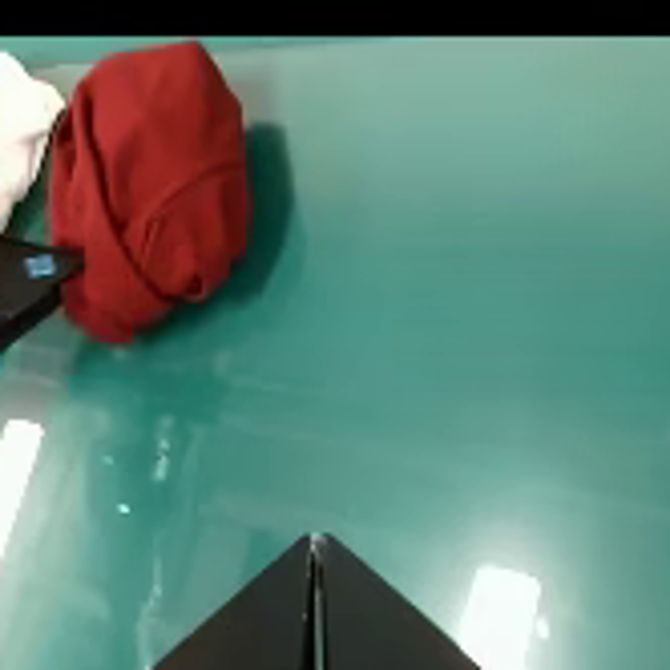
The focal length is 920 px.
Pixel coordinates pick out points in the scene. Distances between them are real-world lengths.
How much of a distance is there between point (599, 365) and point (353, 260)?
0.599ft

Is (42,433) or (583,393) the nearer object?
(583,393)

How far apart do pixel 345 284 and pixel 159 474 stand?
0.603ft

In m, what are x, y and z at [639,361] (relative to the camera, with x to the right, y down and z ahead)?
(0.162, 0.015, 0.507)

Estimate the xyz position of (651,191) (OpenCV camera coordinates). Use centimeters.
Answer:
(17.6, -7.9, 54.4)

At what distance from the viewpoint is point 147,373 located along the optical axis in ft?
2.22

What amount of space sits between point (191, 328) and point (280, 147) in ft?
0.49

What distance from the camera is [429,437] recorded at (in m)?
0.55

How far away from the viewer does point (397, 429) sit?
1.829ft

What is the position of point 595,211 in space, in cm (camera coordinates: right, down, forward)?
(14.9, -7.0, 55.5)

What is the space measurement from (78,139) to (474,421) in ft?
1.00

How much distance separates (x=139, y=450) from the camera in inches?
25.66

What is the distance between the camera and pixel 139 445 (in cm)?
65.3

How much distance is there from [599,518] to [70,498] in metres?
0.38

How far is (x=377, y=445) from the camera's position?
55.9 cm

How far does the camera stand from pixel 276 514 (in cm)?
57.5

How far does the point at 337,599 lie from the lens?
0.453ft

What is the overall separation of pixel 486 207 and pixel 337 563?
462mm

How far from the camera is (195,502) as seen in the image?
2.001 feet

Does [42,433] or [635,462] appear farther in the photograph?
[42,433]
